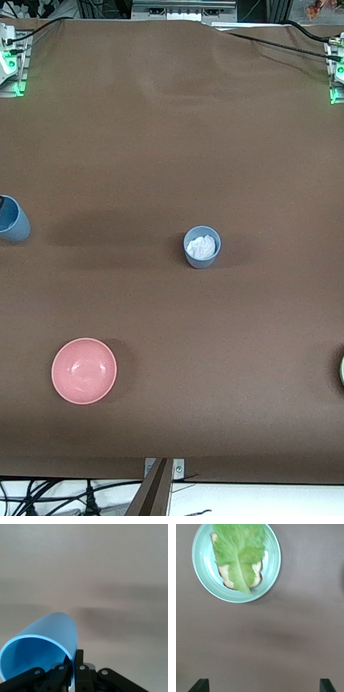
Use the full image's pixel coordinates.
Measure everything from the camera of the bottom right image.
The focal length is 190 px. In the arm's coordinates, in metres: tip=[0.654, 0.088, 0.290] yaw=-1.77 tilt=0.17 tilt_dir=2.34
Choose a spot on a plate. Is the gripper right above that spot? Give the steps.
Plate: pixel (200, 557)
Where the gripper would land: (283, 609)
Offset right in the picture ≈ -0.189 m
Offset up in the picture ≈ 0.128 m
Picture right, in the arm's axes = (cos(yaw), sin(yaw)) = (cos(-1.77), sin(-1.77)) = (-0.198, -0.980)
Picture up, in the arm's axes = (-sin(yaw), cos(yaw)) = (0.980, -0.198)
Move = offset right · picture right + offset up · picture up = -0.189 · (-0.198, -0.980) + 0.128 · (0.980, -0.198) = (0.163, 0.160) m
Goal = tip + move = (0.654, 0.088) + (0.163, 0.160) = (0.817, 0.248) m
Distance to move = √(0.163² + 0.160²) = 0.228 m
Lined up (within 0.02 m)? 0.228 ≥ 0.02, so no
